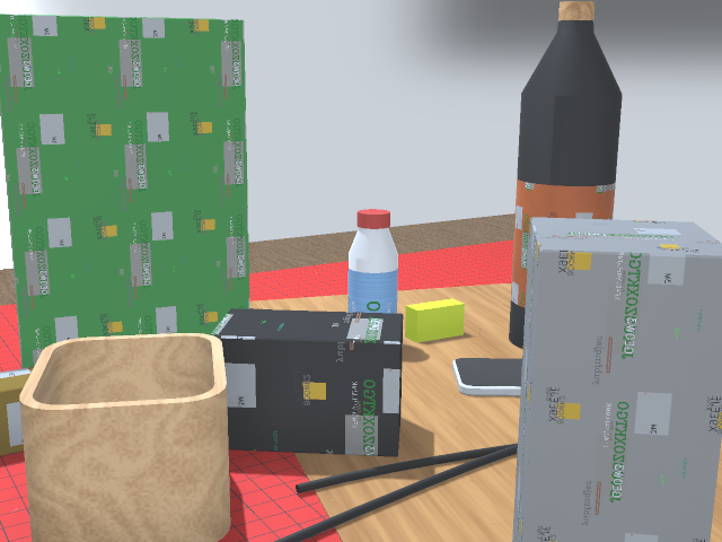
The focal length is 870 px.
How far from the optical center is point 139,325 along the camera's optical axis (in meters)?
0.73

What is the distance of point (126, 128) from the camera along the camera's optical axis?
27.30 inches

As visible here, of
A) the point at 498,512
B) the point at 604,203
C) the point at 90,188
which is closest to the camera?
the point at 498,512

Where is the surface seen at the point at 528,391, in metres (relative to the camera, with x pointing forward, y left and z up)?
(0.355, -0.068, -0.049)

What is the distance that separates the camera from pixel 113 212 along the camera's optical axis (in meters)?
0.70

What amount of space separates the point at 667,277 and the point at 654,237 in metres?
0.03

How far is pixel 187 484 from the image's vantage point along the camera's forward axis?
1.533 feet

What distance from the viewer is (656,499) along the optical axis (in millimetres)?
337

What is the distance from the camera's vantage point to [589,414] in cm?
33.3

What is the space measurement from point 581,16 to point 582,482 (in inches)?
20.67

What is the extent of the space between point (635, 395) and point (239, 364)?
0.31m

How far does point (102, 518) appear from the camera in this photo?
0.46 metres

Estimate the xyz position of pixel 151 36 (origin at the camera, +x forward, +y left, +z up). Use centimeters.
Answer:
(68.6, 16.5, 18.4)

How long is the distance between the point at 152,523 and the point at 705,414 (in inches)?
11.44

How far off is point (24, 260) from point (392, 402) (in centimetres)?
31.9

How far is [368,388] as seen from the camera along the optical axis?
1.900 feet

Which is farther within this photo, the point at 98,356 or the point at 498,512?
the point at 98,356

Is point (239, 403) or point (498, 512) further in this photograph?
point (239, 403)

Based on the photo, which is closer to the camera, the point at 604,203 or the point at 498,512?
the point at 498,512

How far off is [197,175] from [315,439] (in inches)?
10.14

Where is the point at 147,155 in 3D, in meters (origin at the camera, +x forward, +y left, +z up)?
(0.704, 0.173, 0.094)

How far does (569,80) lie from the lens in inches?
29.47

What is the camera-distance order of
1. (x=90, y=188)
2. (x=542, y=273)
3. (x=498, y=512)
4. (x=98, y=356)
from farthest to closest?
(x=90, y=188) → (x=98, y=356) → (x=498, y=512) → (x=542, y=273)
